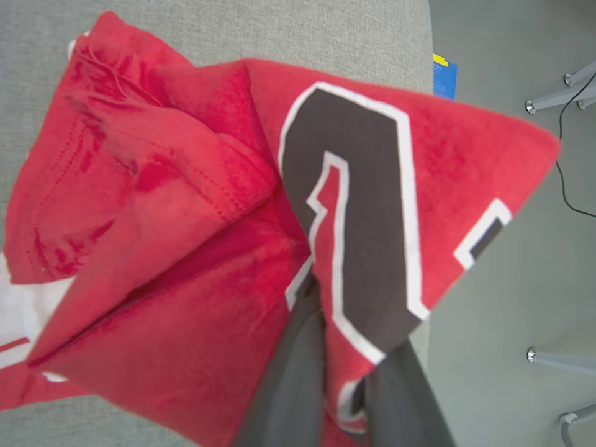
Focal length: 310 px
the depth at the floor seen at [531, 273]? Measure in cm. Roughly 96.1 cm from the viewpoint.
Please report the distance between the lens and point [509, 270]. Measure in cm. Depth: 91.6 cm.
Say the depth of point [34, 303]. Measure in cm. 14.2 cm from the camera.
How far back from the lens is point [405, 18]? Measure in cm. I'd say 24.5 cm.
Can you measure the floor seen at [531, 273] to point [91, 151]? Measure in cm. Around 122.3 cm, point to point.
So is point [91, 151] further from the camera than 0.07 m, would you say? yep
